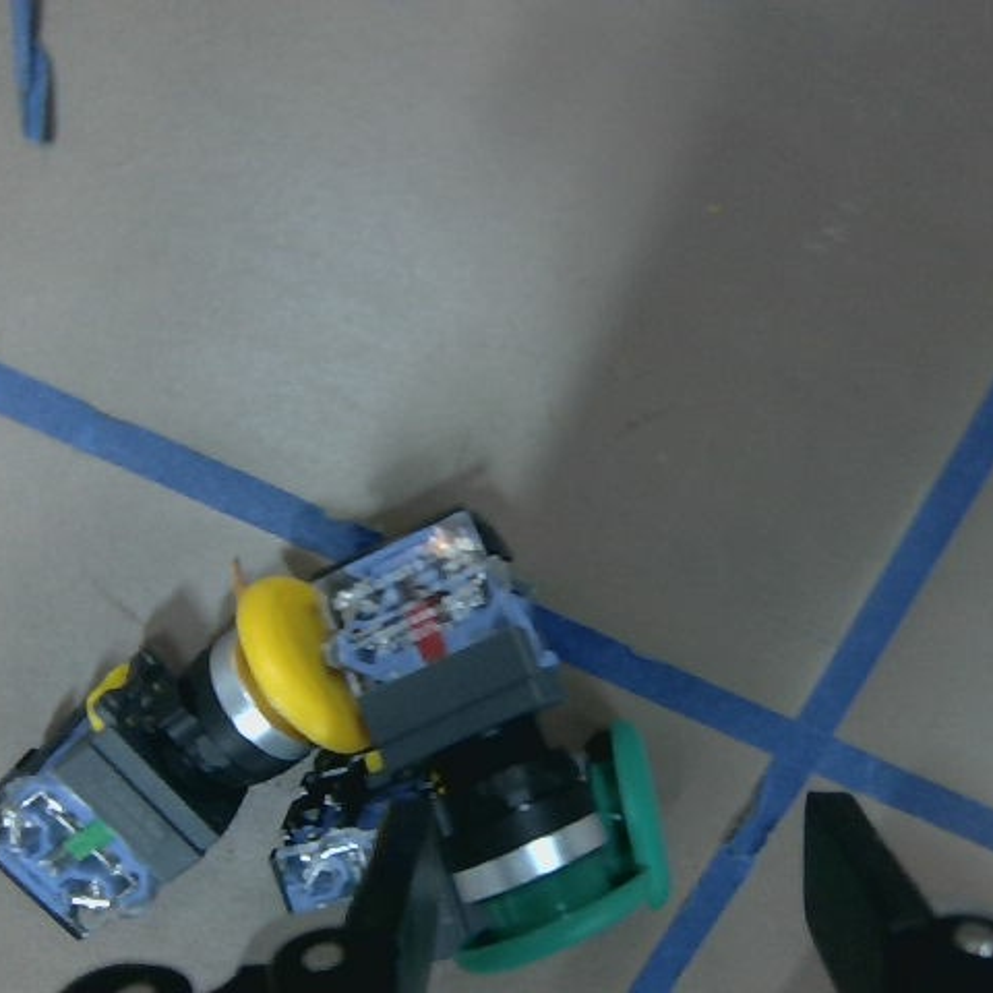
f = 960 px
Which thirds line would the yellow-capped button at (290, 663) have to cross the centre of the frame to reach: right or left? right
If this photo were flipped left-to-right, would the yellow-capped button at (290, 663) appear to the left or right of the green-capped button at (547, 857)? right
